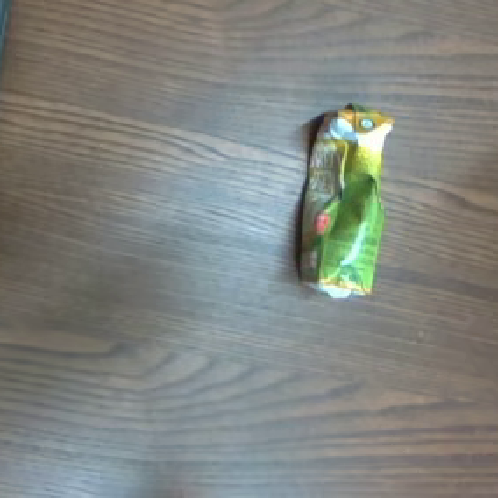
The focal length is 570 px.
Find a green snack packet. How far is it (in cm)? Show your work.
Position in the image: (342, 211)
Edges: (335, 297), (354, 105)
Size in the image = √((354 − 335)² + (297 − 105)²) = 193 px
Real size ≈ 13.7 cm
Distance = focal length × real size ÷ size in the image = 570 × 13.7 ÷ 193 = 40.5 cm
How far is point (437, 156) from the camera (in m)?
0.449
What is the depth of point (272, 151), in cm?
43.5
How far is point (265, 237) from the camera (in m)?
0.430
